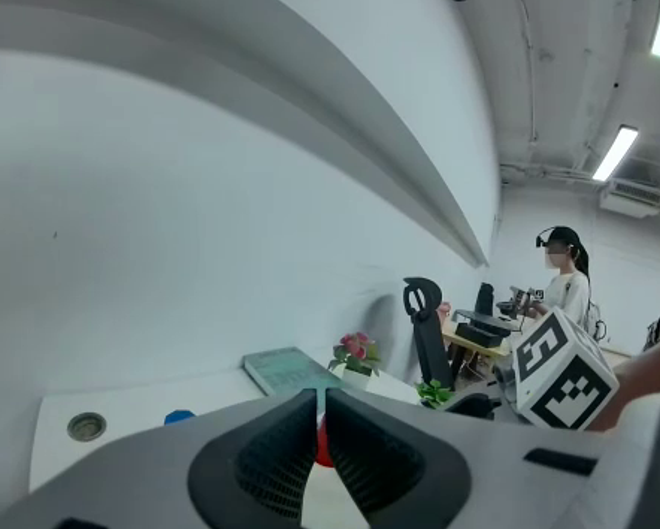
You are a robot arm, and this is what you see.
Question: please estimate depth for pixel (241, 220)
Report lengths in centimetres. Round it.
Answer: 45

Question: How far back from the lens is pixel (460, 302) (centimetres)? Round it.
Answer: 279

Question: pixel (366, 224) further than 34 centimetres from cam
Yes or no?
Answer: Yes.

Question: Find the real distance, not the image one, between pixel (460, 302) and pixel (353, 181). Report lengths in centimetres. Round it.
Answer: 280

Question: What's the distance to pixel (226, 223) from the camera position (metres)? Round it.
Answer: 0.43

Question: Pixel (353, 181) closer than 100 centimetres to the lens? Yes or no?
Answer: Yes.

